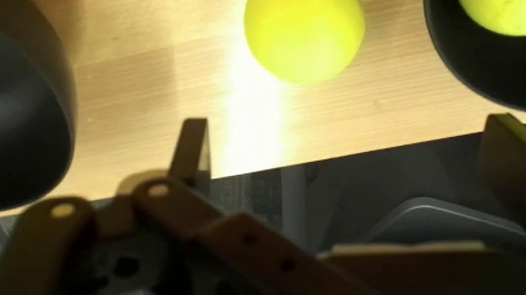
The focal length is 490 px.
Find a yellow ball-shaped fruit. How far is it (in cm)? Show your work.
Pixel: (305, 21)
Opposite edges: (245, 41), (361, 3)
Size in the image = sqrt((361 - 245)^2 + (41 - 3)^2) = 122 px
Real size ≈ 5.7 cm
Distance from the camera = focal length * real size / size in the image = 490 * 5.7 / 122 = 22.9 cm
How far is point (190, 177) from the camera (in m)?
0.118
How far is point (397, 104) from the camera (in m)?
0.310
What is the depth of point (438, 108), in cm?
31.1
